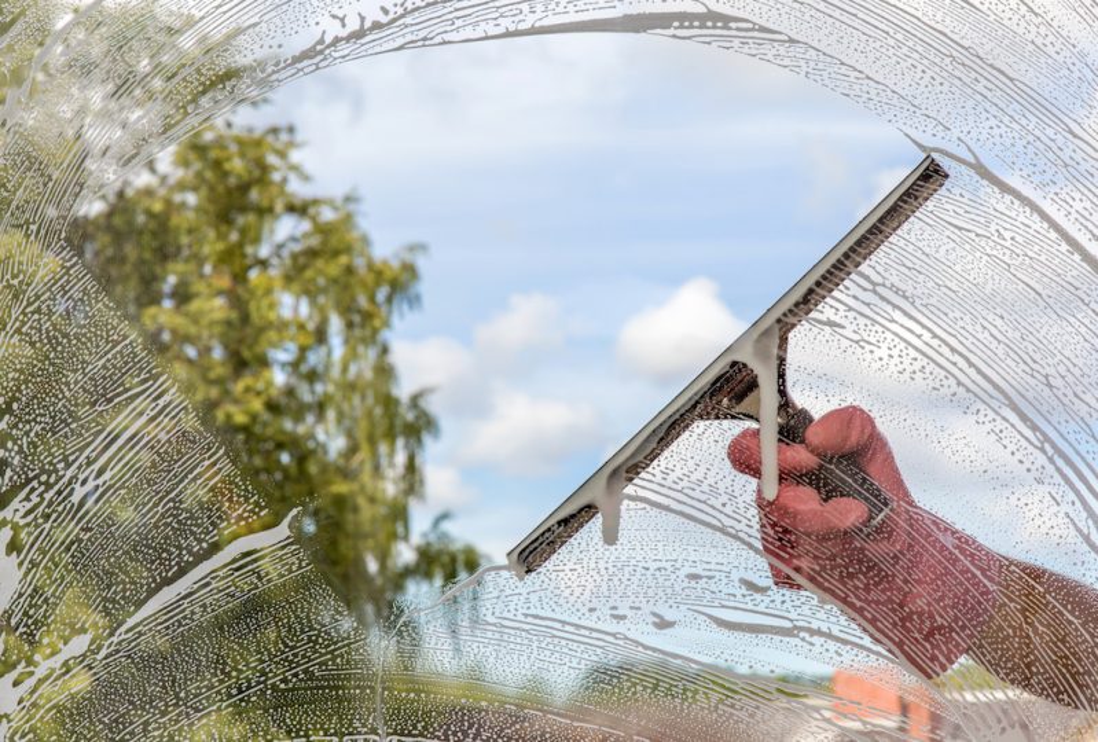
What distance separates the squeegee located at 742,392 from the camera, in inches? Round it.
37 in
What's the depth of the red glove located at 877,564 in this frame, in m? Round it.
0.93 m
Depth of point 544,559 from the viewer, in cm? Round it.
94 cm
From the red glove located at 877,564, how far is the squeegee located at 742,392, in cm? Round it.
13 cm
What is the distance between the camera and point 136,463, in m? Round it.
1.00 m
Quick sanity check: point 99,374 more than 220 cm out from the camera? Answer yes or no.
No
